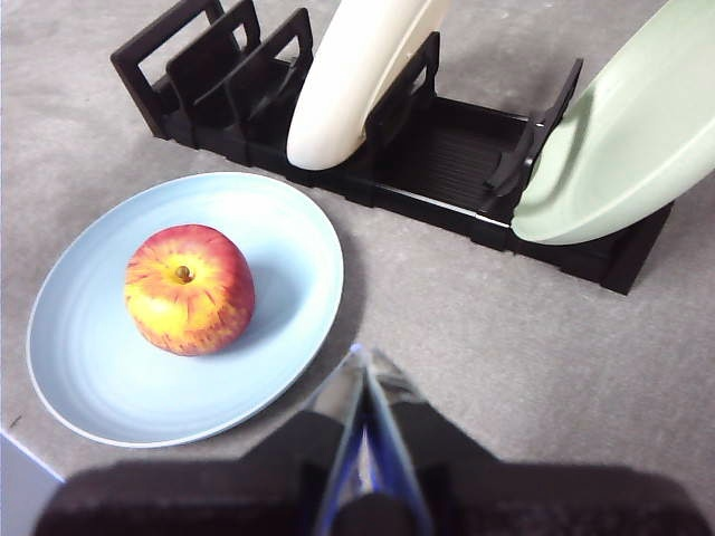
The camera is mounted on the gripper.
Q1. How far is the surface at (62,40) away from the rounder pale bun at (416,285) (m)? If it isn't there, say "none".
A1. none

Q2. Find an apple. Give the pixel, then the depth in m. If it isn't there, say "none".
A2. (188,289), 0.27 metres

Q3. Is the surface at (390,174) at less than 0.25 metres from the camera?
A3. no

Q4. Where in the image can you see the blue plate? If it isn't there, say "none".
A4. (88,356)

